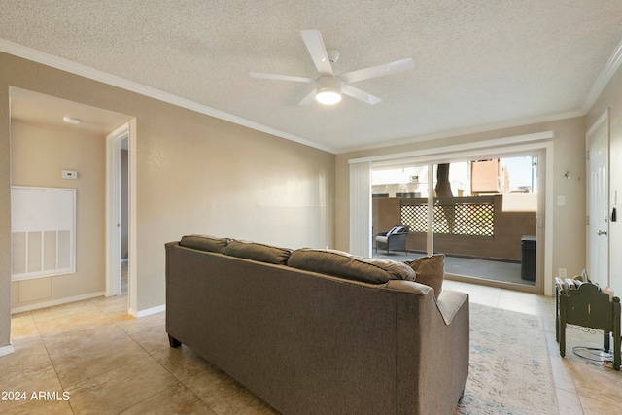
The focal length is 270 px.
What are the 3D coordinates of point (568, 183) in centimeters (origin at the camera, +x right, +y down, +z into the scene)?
(324, -31, 341)

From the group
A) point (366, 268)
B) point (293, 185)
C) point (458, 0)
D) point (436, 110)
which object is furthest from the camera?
point (293, 185)

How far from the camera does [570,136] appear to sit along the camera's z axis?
340 cm

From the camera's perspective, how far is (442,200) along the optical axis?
15.2 ft

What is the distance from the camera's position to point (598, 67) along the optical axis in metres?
2.34

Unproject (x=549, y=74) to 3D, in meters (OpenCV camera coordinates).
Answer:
(2.18, -1.21, 2.46)

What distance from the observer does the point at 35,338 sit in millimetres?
2309

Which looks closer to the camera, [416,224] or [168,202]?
[168,202]

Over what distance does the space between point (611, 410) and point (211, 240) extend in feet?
8.40

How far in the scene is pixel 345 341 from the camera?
1103 millimetres

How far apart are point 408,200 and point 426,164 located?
747mm

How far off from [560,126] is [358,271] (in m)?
4.02

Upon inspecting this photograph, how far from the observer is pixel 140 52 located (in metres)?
2.18

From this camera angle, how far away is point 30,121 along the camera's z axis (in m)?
2.94

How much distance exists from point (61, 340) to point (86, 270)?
135cm

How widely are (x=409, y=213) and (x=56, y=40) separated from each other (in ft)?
16.4

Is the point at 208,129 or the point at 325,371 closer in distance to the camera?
the point at 325,371

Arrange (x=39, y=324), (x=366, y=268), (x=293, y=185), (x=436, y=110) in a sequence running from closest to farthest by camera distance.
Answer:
(x=366, y=268) < (x=39, y=324) < (x=436, y=110) < (x=293, y=185)

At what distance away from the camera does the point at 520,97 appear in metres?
2.97

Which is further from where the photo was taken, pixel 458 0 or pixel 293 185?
pixel 293 185

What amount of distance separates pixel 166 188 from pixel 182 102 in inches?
39.6

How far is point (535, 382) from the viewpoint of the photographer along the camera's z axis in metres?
1.73

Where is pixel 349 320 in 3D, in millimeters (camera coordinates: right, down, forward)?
(154, 452, 1084)
